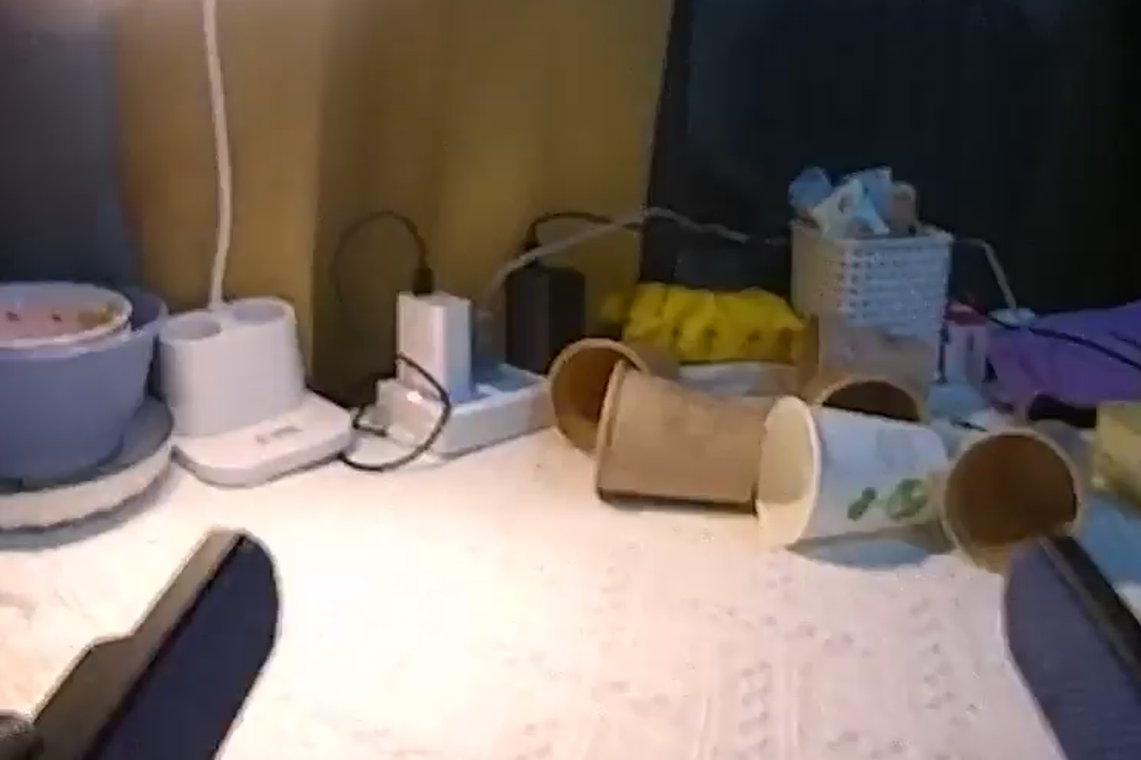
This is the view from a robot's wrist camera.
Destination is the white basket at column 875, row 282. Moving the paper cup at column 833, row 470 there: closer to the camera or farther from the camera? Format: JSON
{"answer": "farther"}
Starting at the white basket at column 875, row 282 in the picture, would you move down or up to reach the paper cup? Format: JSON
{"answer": "down"}
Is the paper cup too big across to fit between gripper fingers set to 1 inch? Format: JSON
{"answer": true}
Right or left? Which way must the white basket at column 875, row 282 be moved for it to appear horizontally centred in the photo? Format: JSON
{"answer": "left"}
